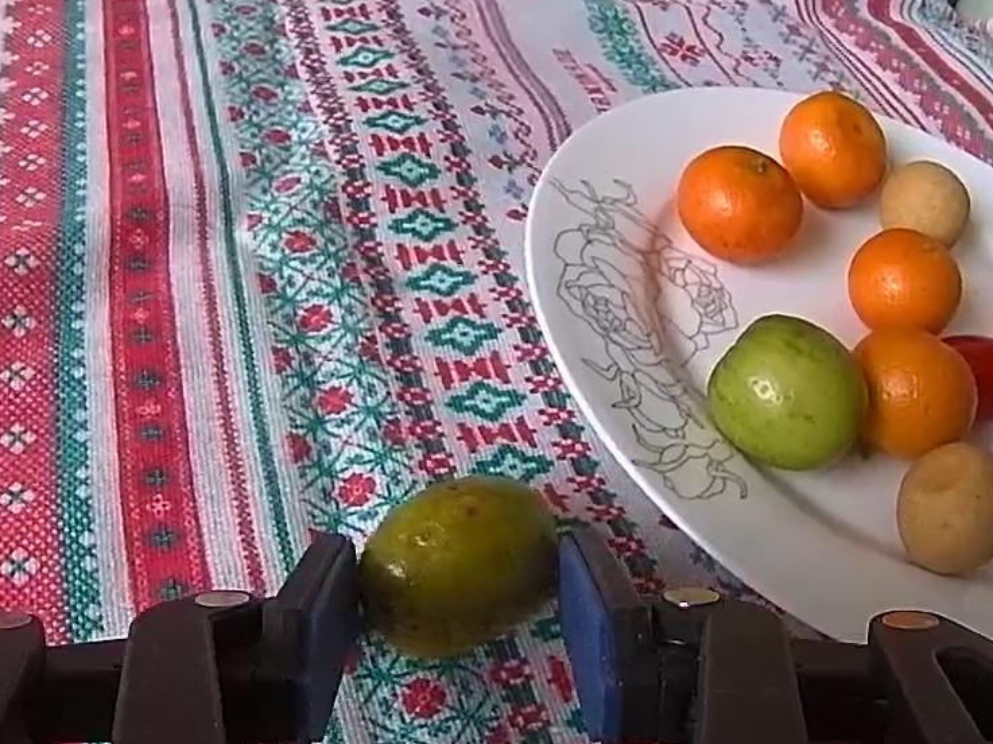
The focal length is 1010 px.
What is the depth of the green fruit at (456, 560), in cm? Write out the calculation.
Actual size ≈ 2.4 cm
Opposite edges: (422, 491), (495, 637)
Apparent size = sqrt((495 - 422)^2 + (637 - 491)^2) = 163 px
Depth = focal length * actual size / apparent size = 1010 * 2.4 / 163 = 14.9 cm
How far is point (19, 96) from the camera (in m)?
0.256
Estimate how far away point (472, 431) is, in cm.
20.2
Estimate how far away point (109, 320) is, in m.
0.205
